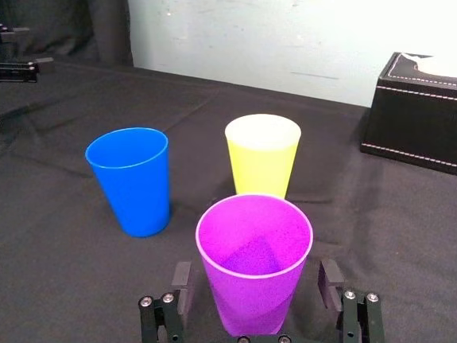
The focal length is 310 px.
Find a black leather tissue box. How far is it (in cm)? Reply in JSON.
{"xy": [431, 126], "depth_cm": 33.8}
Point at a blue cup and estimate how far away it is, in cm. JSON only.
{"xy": [131, 180], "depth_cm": 23.3}
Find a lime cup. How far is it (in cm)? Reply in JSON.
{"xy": [262, 154], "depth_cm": 24.3}
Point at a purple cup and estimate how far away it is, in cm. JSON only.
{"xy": [254, 262], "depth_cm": 22.1}
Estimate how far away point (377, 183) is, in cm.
34.2
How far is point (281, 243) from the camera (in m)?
0.203
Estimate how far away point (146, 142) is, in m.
0.281
